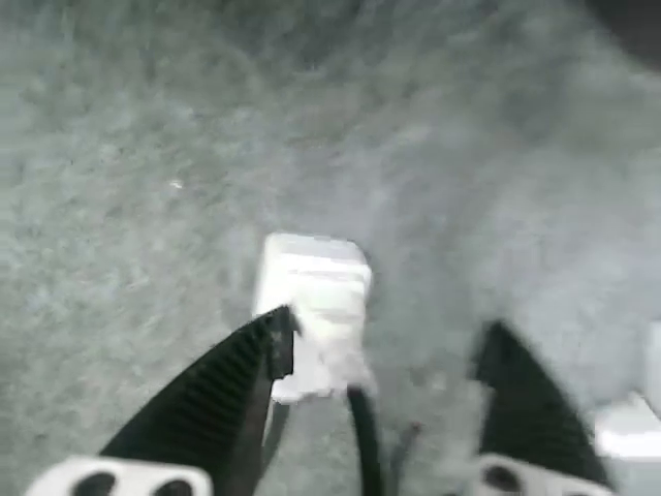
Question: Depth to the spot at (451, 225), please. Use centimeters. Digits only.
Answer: 14.8

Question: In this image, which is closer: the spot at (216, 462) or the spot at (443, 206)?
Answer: spot at (216, 462)

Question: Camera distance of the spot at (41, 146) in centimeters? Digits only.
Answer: 12.8

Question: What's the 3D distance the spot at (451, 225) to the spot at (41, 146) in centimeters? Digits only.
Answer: 12.1

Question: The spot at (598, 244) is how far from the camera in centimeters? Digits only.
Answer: 15.5

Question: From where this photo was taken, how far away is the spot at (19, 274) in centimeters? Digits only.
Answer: 14.3

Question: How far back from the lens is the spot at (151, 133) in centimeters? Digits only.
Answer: 12.9

